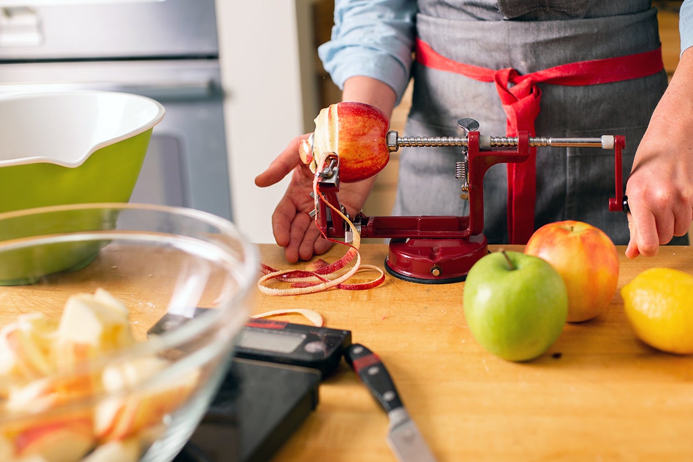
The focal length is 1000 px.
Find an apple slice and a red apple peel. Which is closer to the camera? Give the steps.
Apple slice: pixel (141, 406), depth ≈ 55.2 cm
Red apple peel: pixel (319, 268), depth ≈ 88.2 cm
Compare the depths: 55.2 < 88.2
Closer: apple slice
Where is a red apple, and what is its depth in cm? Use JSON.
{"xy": [579, 264], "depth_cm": 74.4}
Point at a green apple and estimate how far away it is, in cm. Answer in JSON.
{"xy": [515, 305], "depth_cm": 68.5}
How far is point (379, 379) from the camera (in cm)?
67.7
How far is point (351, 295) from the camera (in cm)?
82.2
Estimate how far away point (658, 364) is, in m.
0.70
